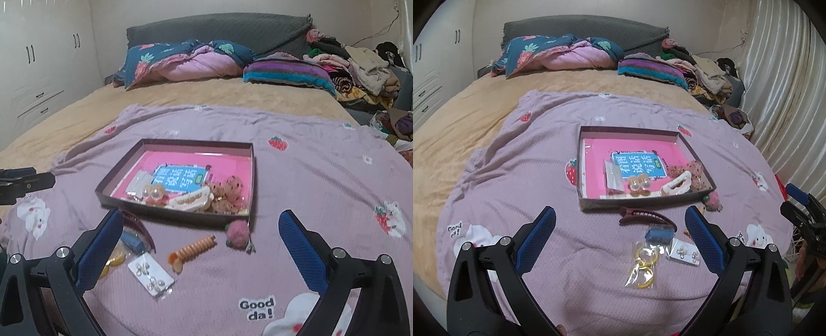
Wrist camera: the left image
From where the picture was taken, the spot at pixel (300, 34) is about 1474mm away.
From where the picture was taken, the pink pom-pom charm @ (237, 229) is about 271mm away.
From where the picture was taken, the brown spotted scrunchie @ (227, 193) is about 330mm away.
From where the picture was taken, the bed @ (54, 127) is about 852mm away.
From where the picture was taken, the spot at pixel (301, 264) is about 81mm away.
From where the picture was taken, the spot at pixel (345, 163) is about 404mm away.
